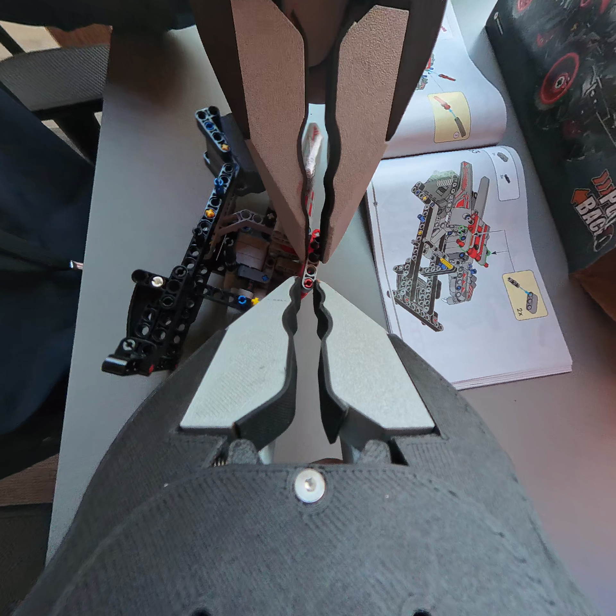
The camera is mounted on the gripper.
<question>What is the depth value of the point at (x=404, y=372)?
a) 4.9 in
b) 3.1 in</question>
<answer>b</answer>
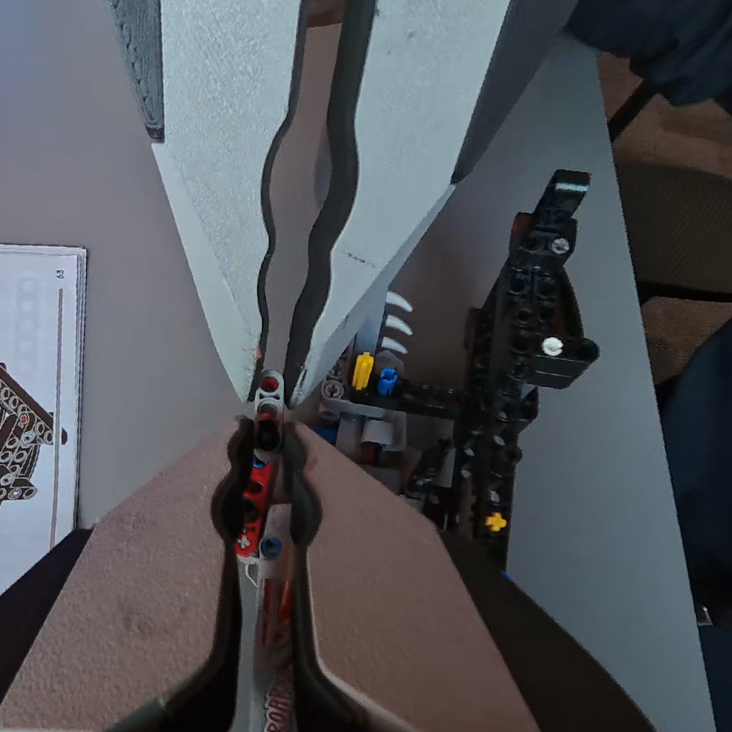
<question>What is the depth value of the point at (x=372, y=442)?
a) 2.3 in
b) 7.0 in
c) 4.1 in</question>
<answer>b</answer>
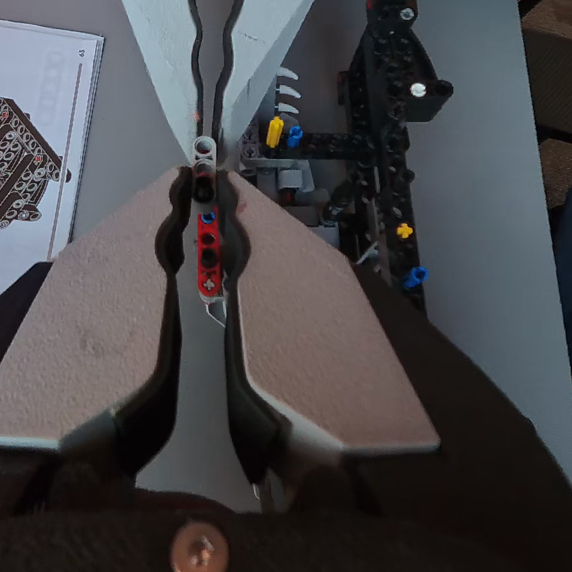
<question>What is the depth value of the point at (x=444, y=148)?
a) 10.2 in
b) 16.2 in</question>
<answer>a</answer>
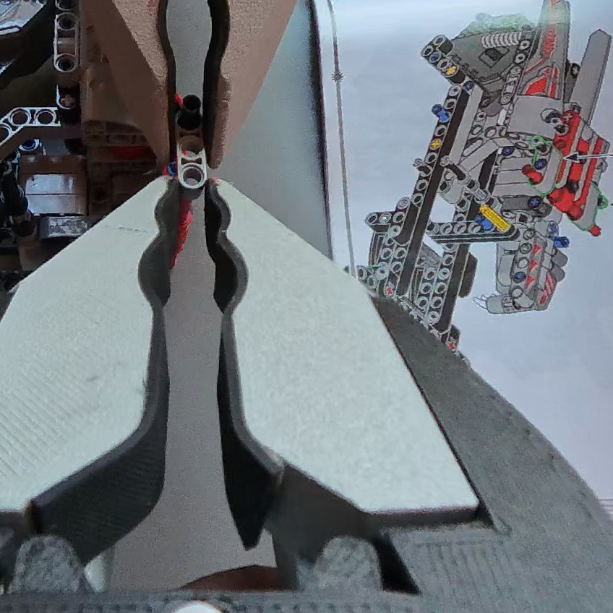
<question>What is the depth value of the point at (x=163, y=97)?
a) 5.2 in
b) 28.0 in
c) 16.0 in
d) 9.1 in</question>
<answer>a</answer>
